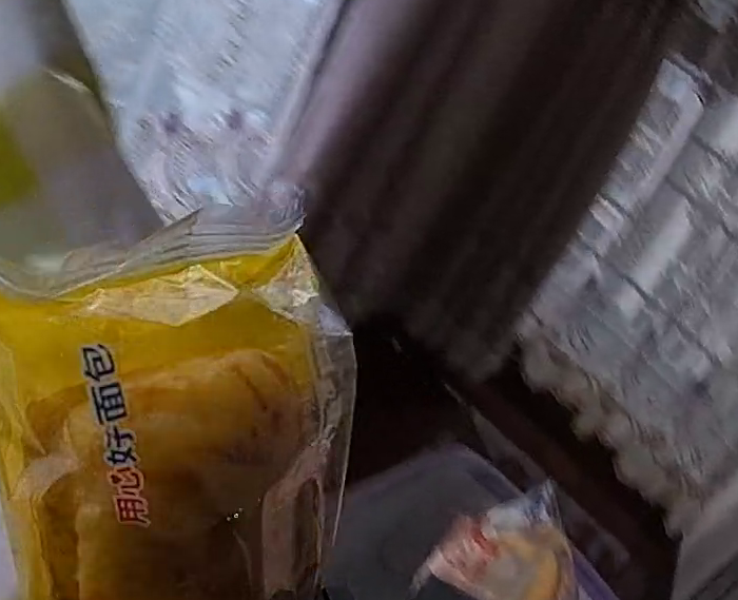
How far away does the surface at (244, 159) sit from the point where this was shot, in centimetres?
approx. 111.9 centimetres

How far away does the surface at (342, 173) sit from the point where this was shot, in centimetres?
approx. 103.0 centimetres

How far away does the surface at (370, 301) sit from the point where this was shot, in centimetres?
approx. 127.5 centimetres

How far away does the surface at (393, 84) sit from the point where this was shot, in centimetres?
approx. 96.2 centimetres

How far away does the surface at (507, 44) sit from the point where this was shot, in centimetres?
approx. 109.5 centimetres

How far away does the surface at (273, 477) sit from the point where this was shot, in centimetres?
approx. 8.9 centimetres

